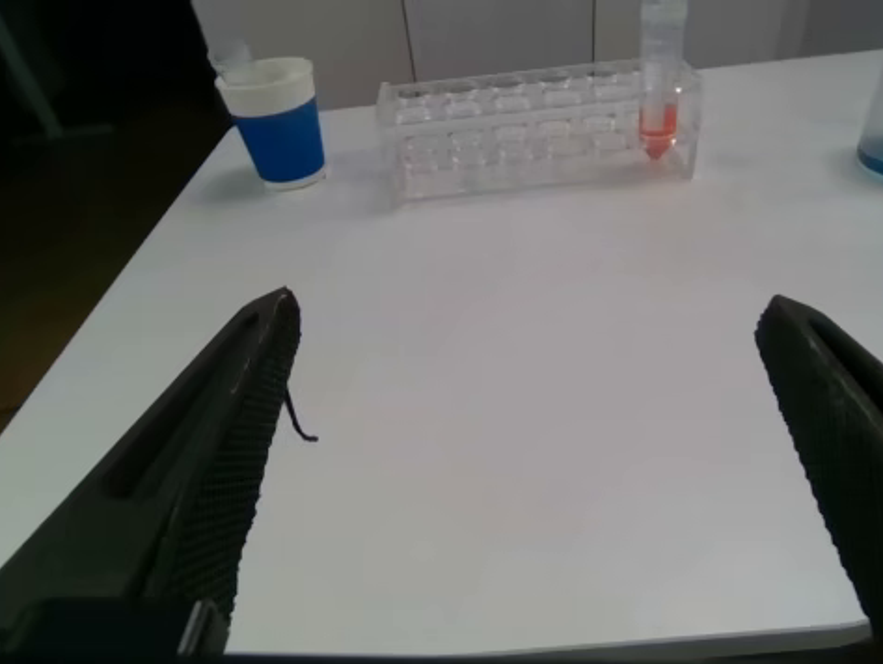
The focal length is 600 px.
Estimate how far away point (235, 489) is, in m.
0.087
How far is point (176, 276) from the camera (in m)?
0.430
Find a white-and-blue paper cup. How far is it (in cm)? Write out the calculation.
Location: (269, 99)
Edges: (262, 60), (279, 187)
Apparent size = sqrt((279 - 262)**2 + (187 - 60)**2) = 128 px
Physical size ~ 10.8 cm
Distance = focal length * physical size / apparent size = 600 * 10.8 / 128 = 50.6 cm
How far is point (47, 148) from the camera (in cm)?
279.8
